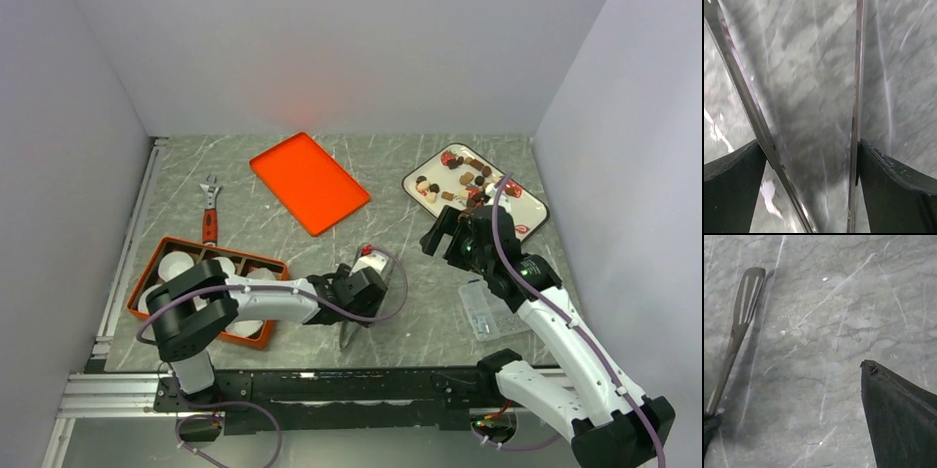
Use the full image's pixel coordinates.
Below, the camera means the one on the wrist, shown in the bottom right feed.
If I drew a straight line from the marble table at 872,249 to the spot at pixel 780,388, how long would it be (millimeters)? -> 151
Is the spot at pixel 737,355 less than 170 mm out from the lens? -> nope
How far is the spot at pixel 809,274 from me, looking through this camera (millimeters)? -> 321
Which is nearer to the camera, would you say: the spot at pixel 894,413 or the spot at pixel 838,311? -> spot at pixel 894,413
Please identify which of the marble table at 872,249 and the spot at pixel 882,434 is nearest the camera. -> spot at pixel 882,434
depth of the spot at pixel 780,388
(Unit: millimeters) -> 343
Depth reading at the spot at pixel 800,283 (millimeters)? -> 324
